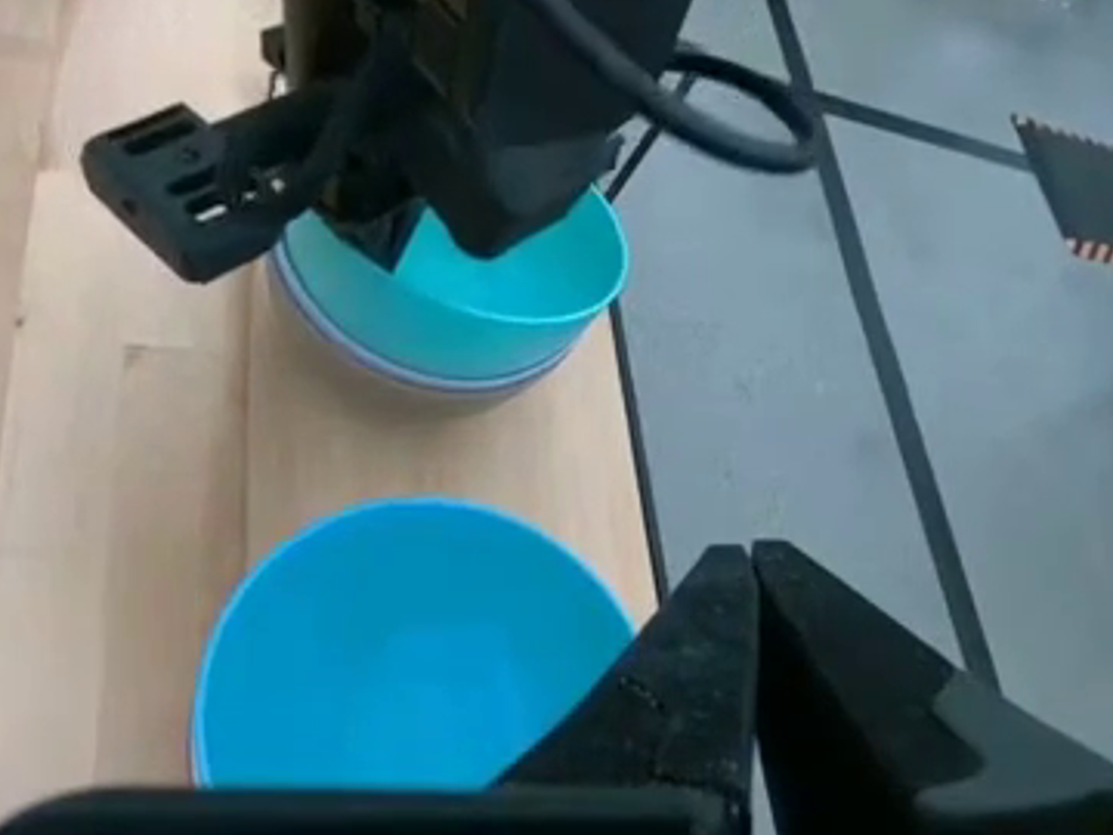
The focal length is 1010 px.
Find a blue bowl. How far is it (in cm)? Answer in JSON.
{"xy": [465, 316], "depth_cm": 38.3}
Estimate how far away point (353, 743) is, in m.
0.390
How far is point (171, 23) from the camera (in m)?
0.596
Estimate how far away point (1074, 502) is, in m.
2.124
